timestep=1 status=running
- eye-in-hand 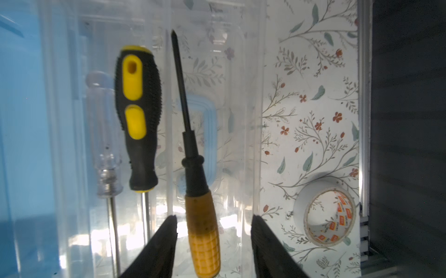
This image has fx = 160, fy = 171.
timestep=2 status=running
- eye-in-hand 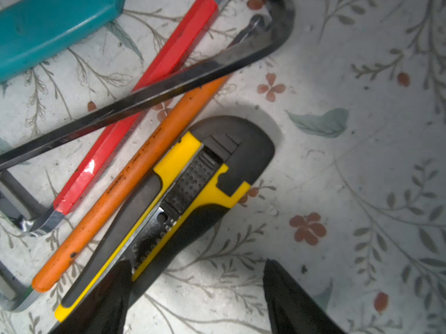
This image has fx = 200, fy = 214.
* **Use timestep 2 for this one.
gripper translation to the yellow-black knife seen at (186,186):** Left: 0.4 centimetres, up: 3.8 centimetres and forward: 1.2 centimetres
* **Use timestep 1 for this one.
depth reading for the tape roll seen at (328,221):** 26.7 centimetres
